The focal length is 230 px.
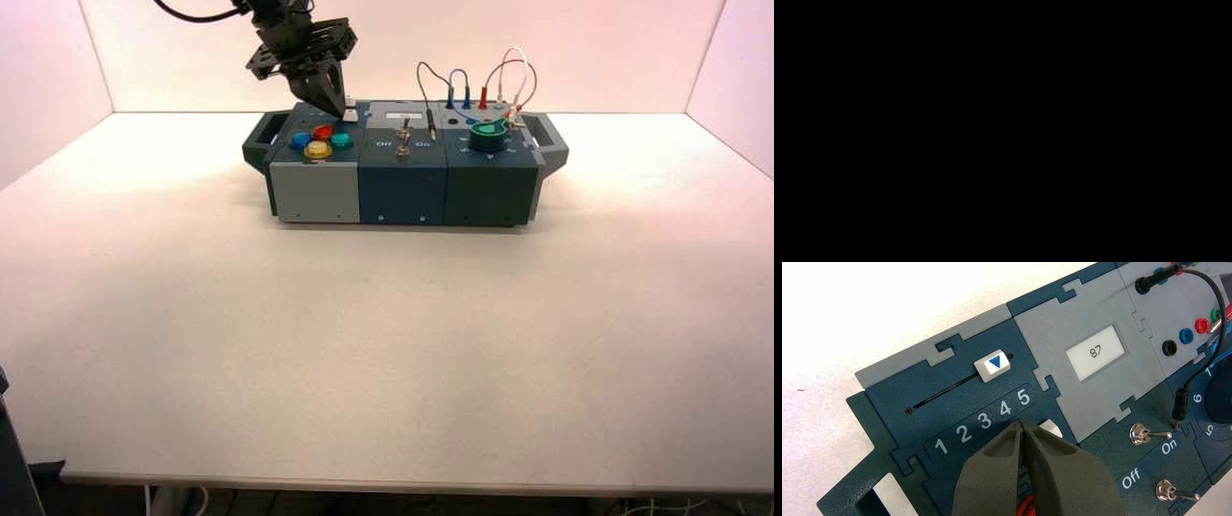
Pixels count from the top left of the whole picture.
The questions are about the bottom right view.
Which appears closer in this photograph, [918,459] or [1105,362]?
[918,459]

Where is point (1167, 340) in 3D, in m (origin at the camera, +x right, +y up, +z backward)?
(0.136, 0.042, -0.192)

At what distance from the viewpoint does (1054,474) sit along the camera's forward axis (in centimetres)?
7.7

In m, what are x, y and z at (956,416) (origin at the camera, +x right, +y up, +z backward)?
(-0.030, -0.016, -0.139)

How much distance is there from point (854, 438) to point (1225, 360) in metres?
0.341

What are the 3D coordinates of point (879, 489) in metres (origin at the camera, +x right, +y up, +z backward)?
(-0.113, -0.088, -0.204)

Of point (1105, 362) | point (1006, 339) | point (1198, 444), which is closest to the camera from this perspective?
point (1006, 339)

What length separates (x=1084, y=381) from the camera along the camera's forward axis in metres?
0.168

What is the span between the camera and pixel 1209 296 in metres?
0.210

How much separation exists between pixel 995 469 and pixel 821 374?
195 mm

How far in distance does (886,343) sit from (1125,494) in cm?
23.7

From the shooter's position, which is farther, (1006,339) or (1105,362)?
(1105,362)

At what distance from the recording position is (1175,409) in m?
0.176

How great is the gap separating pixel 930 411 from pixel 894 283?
0.484 ft

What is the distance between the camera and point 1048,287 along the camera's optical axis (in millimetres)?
162

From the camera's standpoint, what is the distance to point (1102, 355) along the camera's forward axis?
0.570 ft

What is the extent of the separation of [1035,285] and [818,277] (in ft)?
0.659

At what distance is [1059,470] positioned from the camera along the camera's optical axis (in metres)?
0.078

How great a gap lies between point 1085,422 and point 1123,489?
2.48 inches

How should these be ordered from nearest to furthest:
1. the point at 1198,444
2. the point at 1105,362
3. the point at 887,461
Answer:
1. the point at 887,461
2. the point at 1105,362
3. the point at 1198,444

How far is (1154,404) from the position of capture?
186mm

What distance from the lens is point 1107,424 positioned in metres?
0.172

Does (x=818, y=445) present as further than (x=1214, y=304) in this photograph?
No
